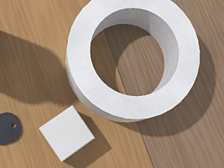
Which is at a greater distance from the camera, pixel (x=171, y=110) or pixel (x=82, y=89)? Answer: Pixel (x=171, y=110)
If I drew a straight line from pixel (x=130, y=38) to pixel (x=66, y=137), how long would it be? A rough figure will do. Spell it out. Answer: Five inches
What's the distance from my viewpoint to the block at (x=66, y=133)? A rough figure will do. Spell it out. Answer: Thirteen inches
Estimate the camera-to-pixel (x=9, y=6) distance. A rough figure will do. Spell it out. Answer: Fifteen inches
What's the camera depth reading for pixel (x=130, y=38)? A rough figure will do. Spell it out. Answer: Sixteen inches
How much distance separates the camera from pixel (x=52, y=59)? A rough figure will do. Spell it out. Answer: Fifteen inches
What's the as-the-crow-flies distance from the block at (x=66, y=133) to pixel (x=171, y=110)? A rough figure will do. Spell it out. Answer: Four inches
